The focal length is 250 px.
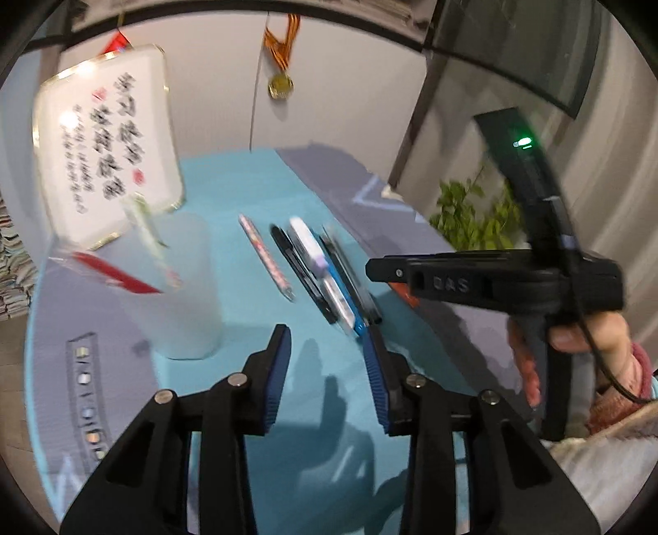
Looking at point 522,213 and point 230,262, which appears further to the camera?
point 230,262

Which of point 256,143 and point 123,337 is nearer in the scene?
point 123,337

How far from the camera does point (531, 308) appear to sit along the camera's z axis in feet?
0.255

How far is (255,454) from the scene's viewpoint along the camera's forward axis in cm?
13.8

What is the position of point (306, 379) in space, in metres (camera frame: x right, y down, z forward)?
(-0.019, 0.089, 0.189)

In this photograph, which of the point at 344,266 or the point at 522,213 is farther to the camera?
the point at 344,266

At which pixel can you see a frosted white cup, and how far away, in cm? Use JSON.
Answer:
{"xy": [184, 291], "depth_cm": 11.7}

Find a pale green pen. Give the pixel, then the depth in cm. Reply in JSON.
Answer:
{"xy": [149, 234], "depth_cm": 13.7}

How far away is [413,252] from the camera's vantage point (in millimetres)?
327

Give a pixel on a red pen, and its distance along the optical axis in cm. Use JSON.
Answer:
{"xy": [119, 275], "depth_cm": 10.6}

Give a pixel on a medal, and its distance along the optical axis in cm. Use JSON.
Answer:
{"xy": [281, 84], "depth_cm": 49.1}

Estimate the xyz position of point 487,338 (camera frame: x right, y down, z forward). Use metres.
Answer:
(0.190, 0.084, 0.254)

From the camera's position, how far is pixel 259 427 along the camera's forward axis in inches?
2.51

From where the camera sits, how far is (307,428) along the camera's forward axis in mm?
161

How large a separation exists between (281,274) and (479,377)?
23.6cm

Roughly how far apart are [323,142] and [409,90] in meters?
0.358

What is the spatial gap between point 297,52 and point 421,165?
624 mm

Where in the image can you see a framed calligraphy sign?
[106,147]

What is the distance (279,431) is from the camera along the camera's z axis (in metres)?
0.155

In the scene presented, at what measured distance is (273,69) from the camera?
1.517 feet

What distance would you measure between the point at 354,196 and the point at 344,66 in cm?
45.6

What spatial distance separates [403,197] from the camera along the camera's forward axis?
1.002m
